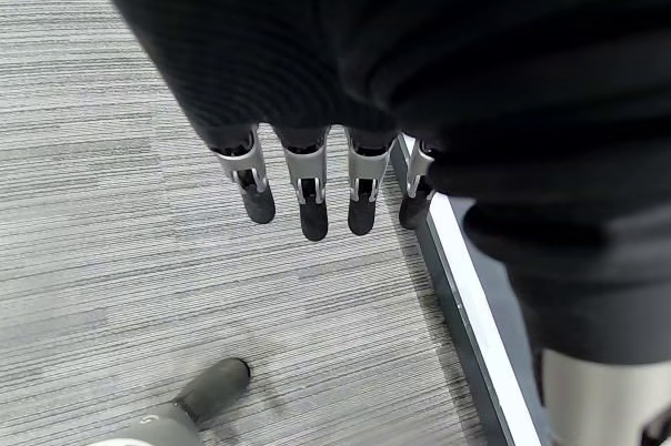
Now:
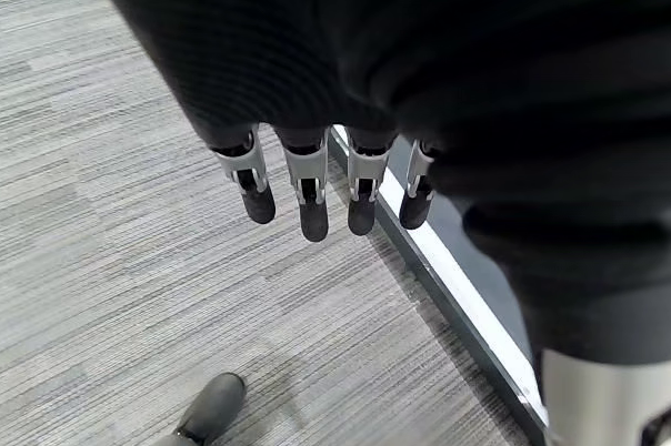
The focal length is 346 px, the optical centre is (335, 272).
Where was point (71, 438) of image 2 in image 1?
[74, 377]
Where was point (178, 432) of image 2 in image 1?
[176, 402]
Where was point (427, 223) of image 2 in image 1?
[474, 271]
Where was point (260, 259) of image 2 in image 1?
[299, 258]
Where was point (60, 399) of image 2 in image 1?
[76, 336]
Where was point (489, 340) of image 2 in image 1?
[505, 406]
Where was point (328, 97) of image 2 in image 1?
on the gripper
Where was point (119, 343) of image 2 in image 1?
[146, 299]
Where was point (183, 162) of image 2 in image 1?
hidden
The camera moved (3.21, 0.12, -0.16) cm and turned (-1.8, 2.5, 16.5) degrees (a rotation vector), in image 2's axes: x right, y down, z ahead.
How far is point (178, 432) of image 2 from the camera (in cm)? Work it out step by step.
Same point in image 1: (176, 402)
Lens distortion: small
Without the rotation = (176, 402) rotated by (1.8, -2.5, -16.5) degrees = (202, 434)
Disparity in x = 202 - 178 = 24 px
Pixels from centre = 202 - 335 = -133 px
Depth = (focal length × move right - pixels from centre × move ahead) / disparity = (346 × 3.21 - (-133) × (-0.16)) / 24 = (1110.66 - 21.28) / 24 = 1089.38 / 24 = 45.4 cm
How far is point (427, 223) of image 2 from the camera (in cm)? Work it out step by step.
Same point in image 1: (474, 271)
Lens distortion: small
Without the rotation = (474, 271) rotated by (1.8, -2.5, -16.5) degrees = (450, 224)
Disparity in x = 450 - 427 = 23 px
Pixels from centre = 450 - 335 = 115 px
Depth = (focal length × move right - pixels from centre × move ahead) / disparity = (346 × 3.21 - 115 × (-0.16)) / 23 = (1110.66 - (-18.4)) / 23 = 1129.06 / 23 = 49.1 cm
